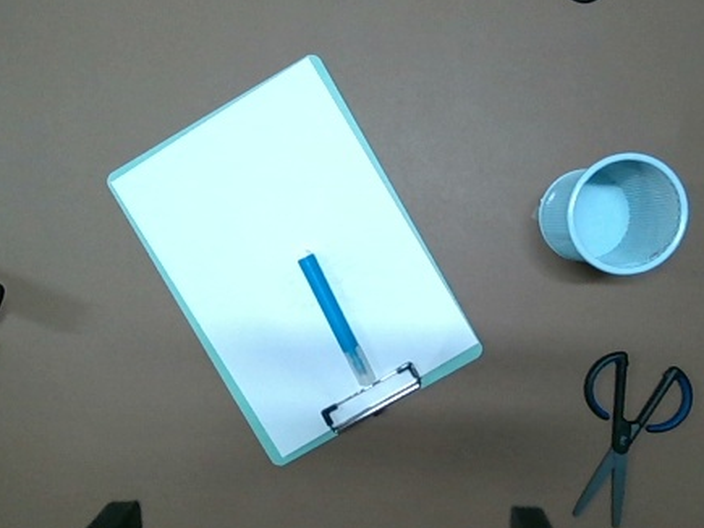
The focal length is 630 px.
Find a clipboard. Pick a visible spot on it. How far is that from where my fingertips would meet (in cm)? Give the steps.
Where the fingertips would meet: pixel (331, 522), depth ≈ 16.4 cm
Clipboard: pixel (232, 203), depth ≈ 56.6 cm
Forward = object depth - fingertip depth = 56.6 - 16.4 = 40.2 cm
Right of the fingertips ≈ -11.6 cm
Down from the fingertips ≈ -14.2 cm
Total distance = √(forward² + right² + down²) = √(40.2² + (-11.6)² + (-14.2)²) = 44.2 cm
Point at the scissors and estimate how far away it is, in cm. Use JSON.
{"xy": [630, 423], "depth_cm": 56.9}
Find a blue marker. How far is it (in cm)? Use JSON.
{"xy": [330, 311], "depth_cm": 55.8}
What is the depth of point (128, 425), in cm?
58.6
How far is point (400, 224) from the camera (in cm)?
56.3
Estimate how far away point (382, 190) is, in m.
0.56
